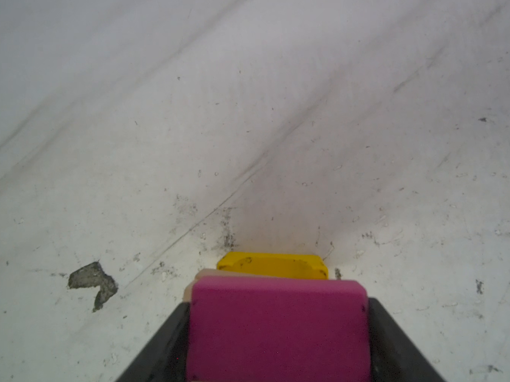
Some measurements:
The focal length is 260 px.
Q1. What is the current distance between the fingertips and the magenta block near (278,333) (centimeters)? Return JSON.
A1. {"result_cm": 0.9}

